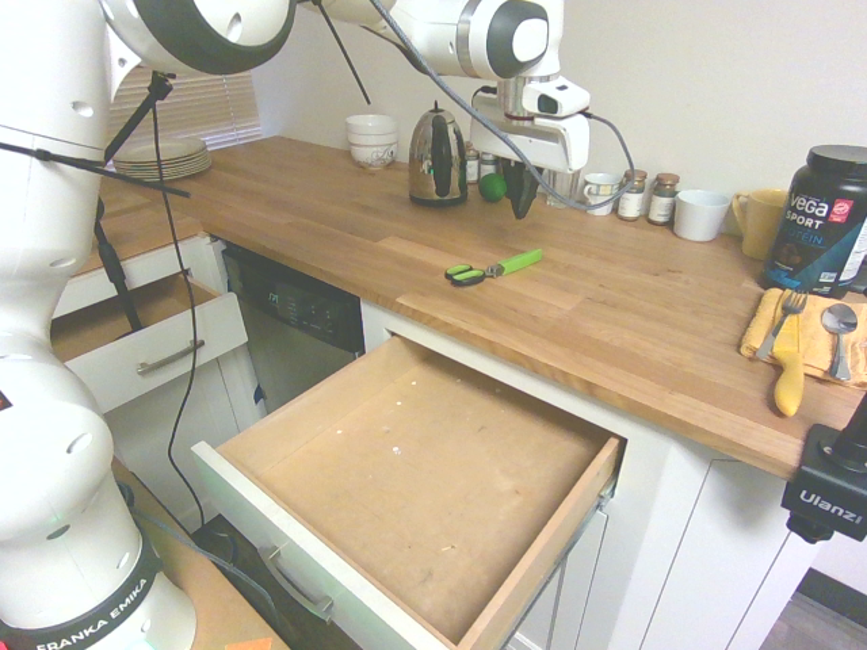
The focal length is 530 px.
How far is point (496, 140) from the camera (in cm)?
81.0
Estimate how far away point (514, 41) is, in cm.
61.3
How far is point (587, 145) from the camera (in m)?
0.732
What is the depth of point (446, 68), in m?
0.680
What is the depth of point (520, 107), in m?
0.726
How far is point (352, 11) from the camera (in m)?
0.475
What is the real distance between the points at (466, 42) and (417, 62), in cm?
9.4
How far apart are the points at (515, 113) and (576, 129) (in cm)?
9.3
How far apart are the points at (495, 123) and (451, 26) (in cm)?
19.0
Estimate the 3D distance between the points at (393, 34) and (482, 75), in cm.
11.8
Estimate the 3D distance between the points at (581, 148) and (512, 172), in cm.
12.8
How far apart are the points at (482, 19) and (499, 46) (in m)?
0.034
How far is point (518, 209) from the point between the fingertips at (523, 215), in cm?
1.8
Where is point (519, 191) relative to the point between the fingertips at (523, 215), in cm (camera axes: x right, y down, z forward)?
-1.2, -3.2, -3.0
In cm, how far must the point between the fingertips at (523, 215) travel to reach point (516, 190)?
4.7
